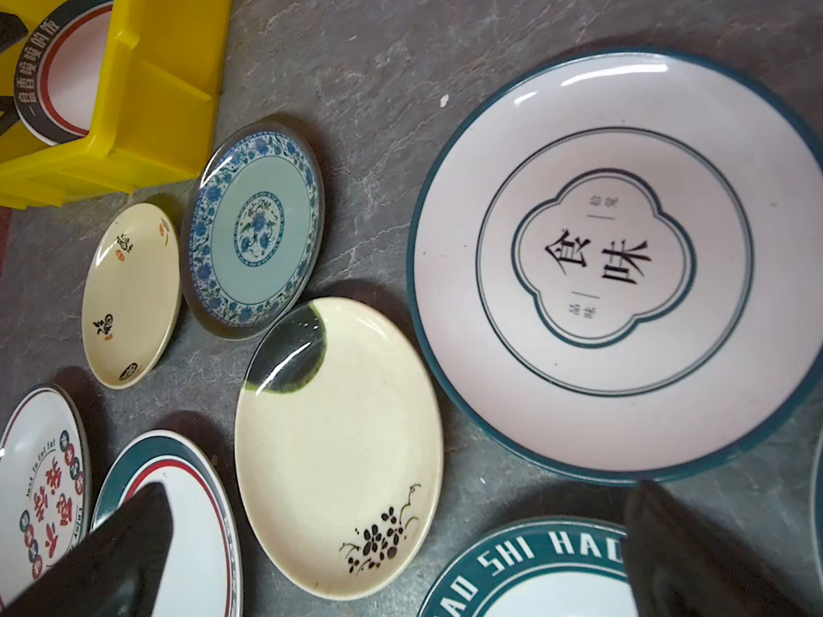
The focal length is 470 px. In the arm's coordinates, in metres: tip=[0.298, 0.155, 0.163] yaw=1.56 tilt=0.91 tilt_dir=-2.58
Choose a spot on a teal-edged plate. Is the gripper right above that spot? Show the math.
Teal-edged plate: at (630, 264)
Where the gripper would land: (565, 440)
Gap right in the picture ≈ 0.033 m
Gap up in the picture ≈ 0.071 m
Picture right, in the arm's axes = (cos(yaw), sin(yaw)) = (cos(1.56), sin(1.56)) = (0.011, 1.000)
Picture up, in the arm's axes = (-sin(yaw), cos(yaw)) = (-1.000, 0.011)
Move = gap right × picture right + gap up × picture up = 0.033 × (0.011, 1.000) + 0.071 × (-1.000, 0.011) = (-0.071, 0.034) m
New position = tip + move = (0.298, 0.155) + (-0.071, 0.034) = (0.227, 0.189) m
Length of the move = √((-0.071)² + 0.034²) = 0.079 m
Lined up (within 0.02 m)? 0.079 ≥ 0.02, so no
